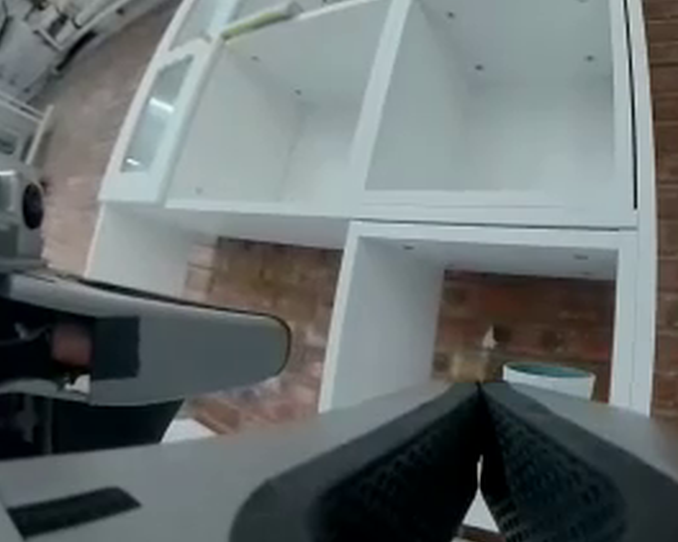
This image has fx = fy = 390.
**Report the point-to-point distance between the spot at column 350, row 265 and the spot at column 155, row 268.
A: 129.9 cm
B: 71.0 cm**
B

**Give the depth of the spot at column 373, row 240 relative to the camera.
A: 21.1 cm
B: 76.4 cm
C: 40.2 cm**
C

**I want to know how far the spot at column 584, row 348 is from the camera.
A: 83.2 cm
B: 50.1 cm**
B

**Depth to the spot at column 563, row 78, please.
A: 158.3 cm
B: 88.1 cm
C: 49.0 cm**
C

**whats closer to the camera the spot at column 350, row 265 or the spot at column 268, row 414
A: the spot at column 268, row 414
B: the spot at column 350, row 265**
B

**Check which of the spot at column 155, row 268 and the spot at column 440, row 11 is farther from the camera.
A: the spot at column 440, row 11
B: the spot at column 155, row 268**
B

